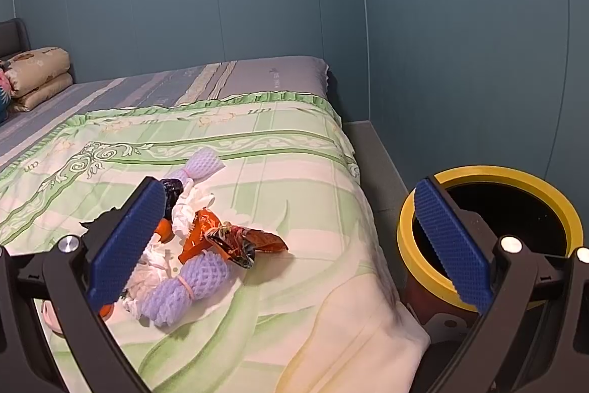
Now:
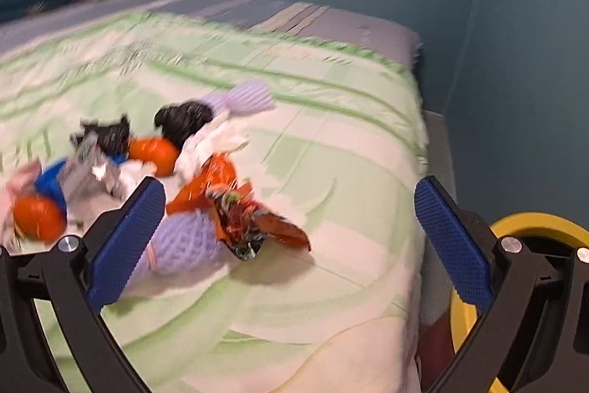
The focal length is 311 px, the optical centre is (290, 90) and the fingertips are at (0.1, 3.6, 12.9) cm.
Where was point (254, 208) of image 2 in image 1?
[241, 230]
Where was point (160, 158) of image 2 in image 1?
[160, 229]
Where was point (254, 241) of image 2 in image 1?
[250, 252]
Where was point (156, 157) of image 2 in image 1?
[156, 229]
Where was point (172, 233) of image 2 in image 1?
[194, 269]
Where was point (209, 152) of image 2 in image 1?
[192, 212]
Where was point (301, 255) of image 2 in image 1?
[283, 255]
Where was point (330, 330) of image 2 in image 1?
[323, 294]
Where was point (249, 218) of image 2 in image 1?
[241, 237]
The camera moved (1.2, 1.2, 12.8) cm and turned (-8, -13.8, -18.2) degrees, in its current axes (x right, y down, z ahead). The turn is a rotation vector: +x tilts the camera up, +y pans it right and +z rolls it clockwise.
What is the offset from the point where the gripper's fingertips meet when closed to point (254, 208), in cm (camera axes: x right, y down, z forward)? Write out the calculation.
Same point in image 1: (241, 230)
Lens distortion: too large to triangulate
Estimated depth ≈ 20.8 cm
Right of the camera ≈ -2.6 cm
Down from the camera ≈ 8.3 cm
Offset = (right, down, depth) - fingertips = (-2.6, 8.3, 20.8) - (0.1, 3.6, 12.9) = (-2.7, 4.7, 7.9) cm
Would the fingertips close on that exact spot? no
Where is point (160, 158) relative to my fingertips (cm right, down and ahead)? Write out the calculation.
Same point in image 1: (160, 229)
Lens distortion: too large to triangulate
Estimated depth ≈ 33.1 cm
Right of the camera ≈ -15.1 cm
Down from the camera ≈ 7.8 cm
Offset = (right, down, depth) - fingertips = (-15.1, 7.8, 33.1) - (0.1, 3.6, 12.9) = (-15.2, 4.2, 20.2) cm
Would the fingertips close on that exact spot? no
